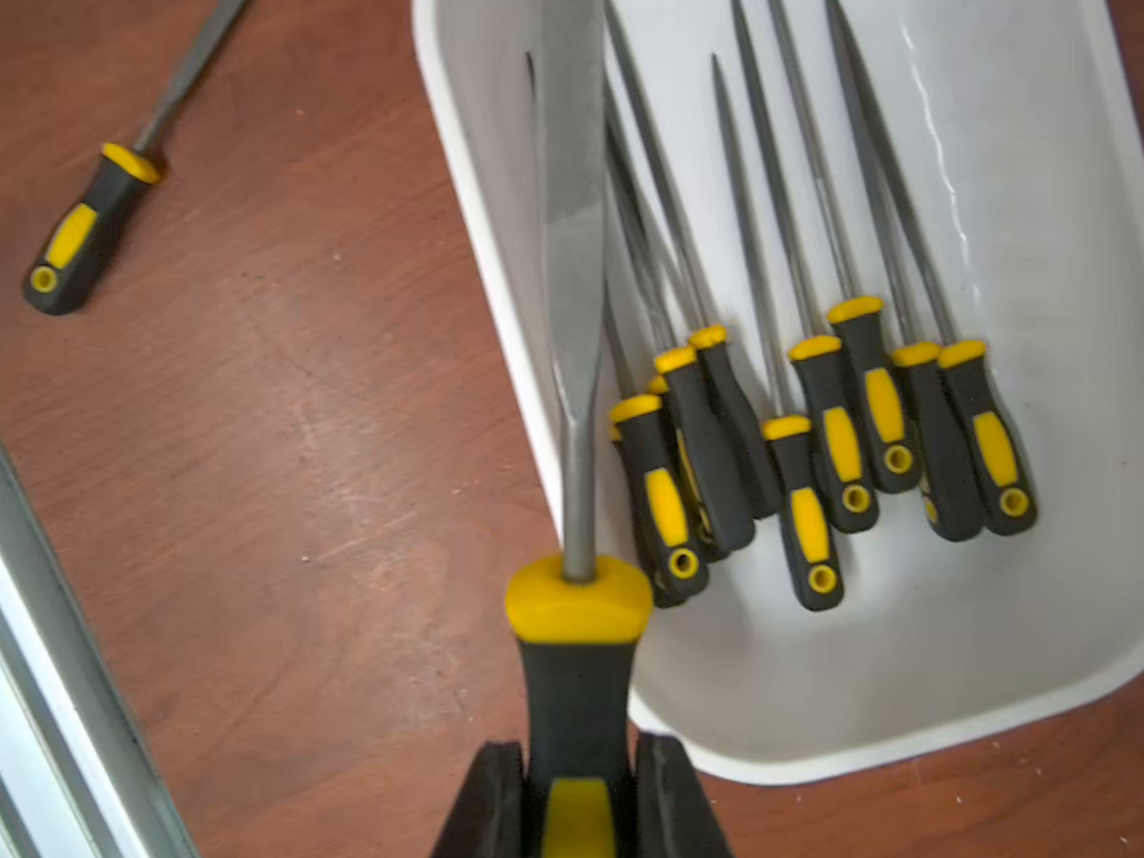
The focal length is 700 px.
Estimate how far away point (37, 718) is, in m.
0.266
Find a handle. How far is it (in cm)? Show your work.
Location: (66, 271)
Edge pixels: (42, 311), (137, 153)
Size in pixels = √((137 - 42)² + (311 - 153)²) = 184 px
Real size ≈ 6.0 cm
Distance from the camera = focal length · real size / size in pixels = 700 · 6.0 / 184 = 22.8 cm
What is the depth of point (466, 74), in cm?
18.8
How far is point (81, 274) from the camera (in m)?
0.242
